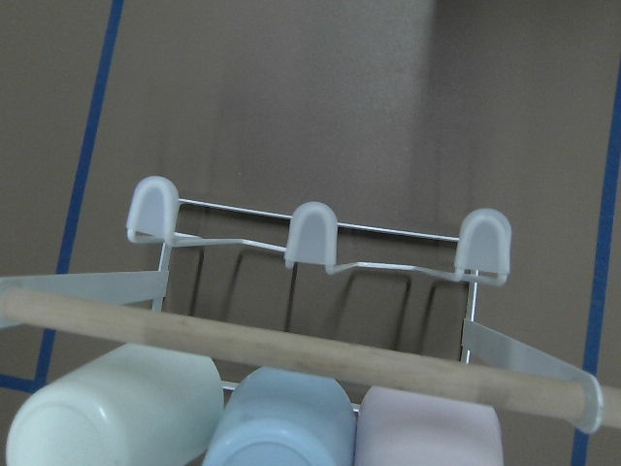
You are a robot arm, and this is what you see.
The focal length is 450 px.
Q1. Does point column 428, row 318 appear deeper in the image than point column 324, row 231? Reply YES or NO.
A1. YES

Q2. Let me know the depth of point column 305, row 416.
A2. roughly 18.6 cm

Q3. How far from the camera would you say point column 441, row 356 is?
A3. roughly 32.4 cm

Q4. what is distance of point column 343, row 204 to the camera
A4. roughly 33.8 cm

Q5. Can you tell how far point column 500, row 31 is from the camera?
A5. roughly 34.1 cm

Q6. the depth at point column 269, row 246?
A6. roughly 33.3 cm

